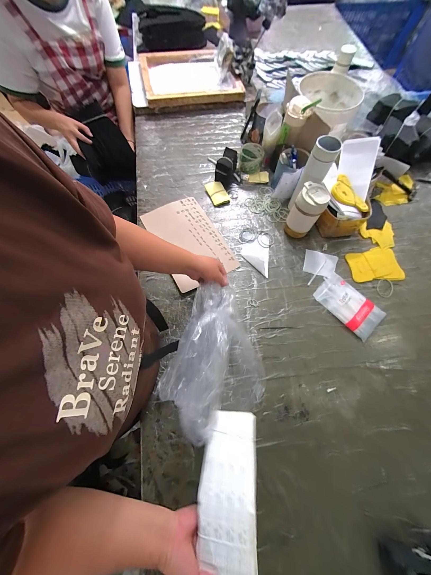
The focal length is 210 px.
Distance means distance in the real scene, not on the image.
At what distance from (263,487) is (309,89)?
1.172 metres

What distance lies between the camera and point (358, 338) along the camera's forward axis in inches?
22.16

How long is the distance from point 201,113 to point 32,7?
0.562 metres

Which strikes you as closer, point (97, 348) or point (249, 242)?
point (97, 348)

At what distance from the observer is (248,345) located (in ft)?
1.815

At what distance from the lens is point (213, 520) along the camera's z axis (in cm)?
34.9

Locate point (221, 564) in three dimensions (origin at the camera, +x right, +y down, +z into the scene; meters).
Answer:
(0.010, 0.433, 0.328)

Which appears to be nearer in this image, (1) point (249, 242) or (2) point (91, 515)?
(2) point (91, 515)

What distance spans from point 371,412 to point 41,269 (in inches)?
26.89

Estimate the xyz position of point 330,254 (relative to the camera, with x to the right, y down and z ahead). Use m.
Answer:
(0.370, -0.107, 0.672)

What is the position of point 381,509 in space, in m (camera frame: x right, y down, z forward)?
(0.337, 0.449, 0.424)

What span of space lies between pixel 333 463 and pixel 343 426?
0.078m

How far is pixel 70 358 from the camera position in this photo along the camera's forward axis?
0.208 meters

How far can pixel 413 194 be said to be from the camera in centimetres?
74.4

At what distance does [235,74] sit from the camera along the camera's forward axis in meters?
0.928

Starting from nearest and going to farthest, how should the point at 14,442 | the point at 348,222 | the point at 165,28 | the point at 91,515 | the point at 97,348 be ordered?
1. the point at 14,442
2. the point at 97,348
3. the point at 91,515
4. the point at 348,222
5. the point at 165,28

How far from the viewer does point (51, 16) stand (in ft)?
2.118

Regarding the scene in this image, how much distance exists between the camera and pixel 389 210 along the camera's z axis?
0.732m

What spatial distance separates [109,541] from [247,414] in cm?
28.8

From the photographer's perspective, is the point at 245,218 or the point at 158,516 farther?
the point at 245,218

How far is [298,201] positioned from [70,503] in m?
0.765

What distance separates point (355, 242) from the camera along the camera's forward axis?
682 mm

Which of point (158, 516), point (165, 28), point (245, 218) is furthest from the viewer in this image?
point (165, 28)
